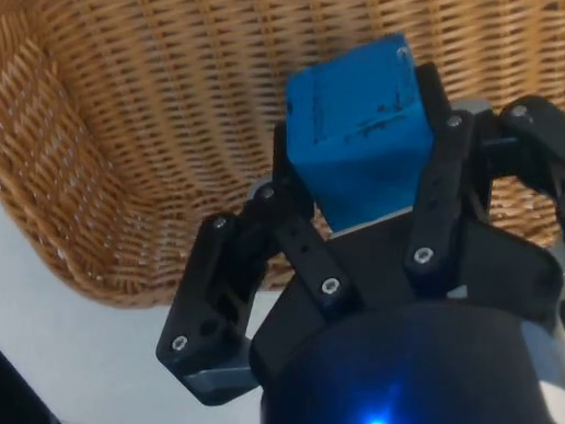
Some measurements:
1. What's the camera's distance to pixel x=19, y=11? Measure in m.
It's about 0.295m away.
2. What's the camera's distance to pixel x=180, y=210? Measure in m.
It's about 0.375m away.
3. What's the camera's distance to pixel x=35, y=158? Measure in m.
It's about 0.317m away.
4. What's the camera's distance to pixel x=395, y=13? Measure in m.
It's about 0.293m away.
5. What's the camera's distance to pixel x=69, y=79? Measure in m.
It's about 0.325m away.
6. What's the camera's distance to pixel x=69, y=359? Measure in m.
It's about 0.519m away.
